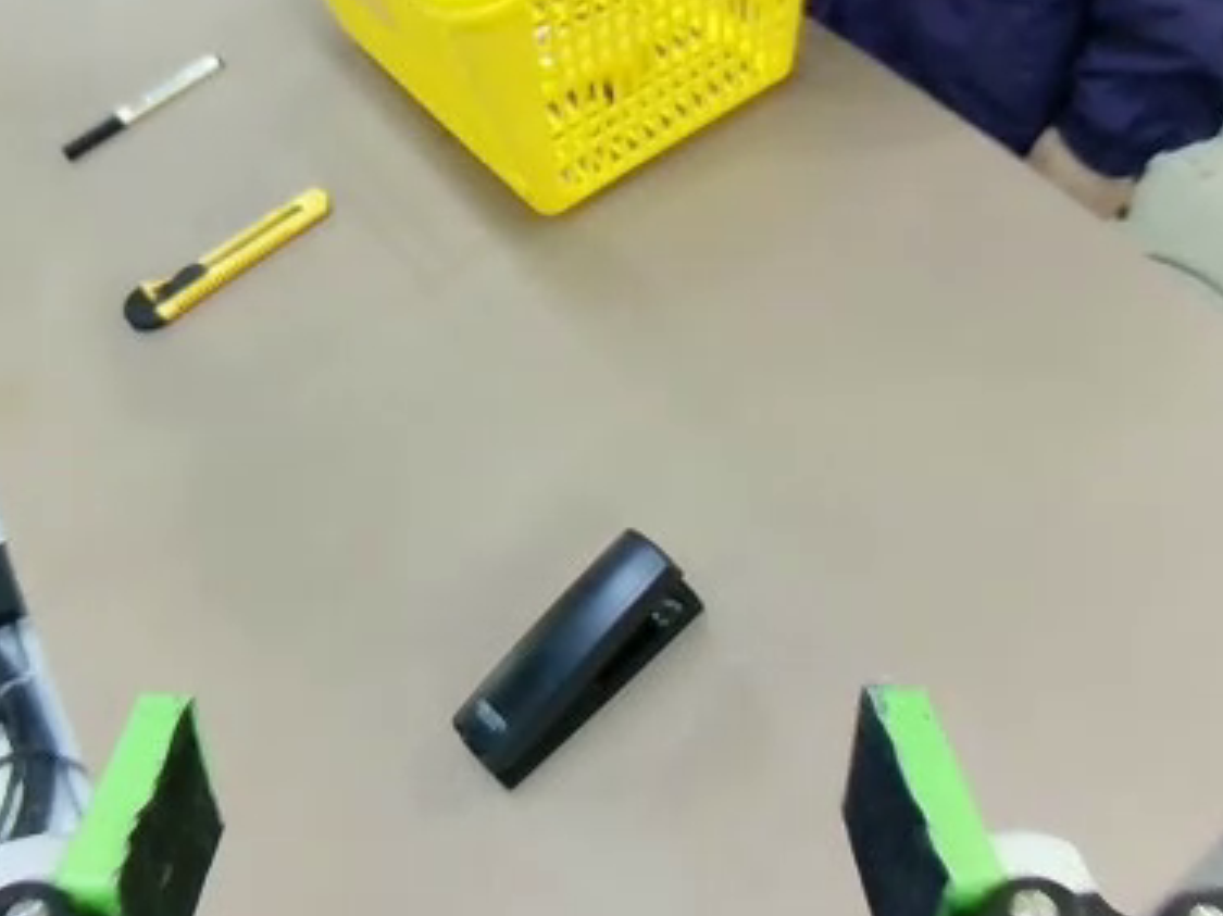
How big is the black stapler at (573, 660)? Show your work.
Real size ≈ 11.3 cm
Edge pixels: (477, 757), (671, 564)
Size in pixels = √((671 − 477)² + (757 − 564)²) = 274 px
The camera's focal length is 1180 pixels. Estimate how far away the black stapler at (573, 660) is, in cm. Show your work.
Depth = focal length × real size ÷ size in pixels = 1180 × 11.3 ÷ 274 = 48.7 cm
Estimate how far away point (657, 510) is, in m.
0.552
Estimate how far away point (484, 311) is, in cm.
65.0
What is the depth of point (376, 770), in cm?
50.1
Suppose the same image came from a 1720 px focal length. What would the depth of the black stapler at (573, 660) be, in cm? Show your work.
Depth = focal length × real size ÷ size in pixels = 1720 × 11.3 ÷ 274 = 70.9 cm
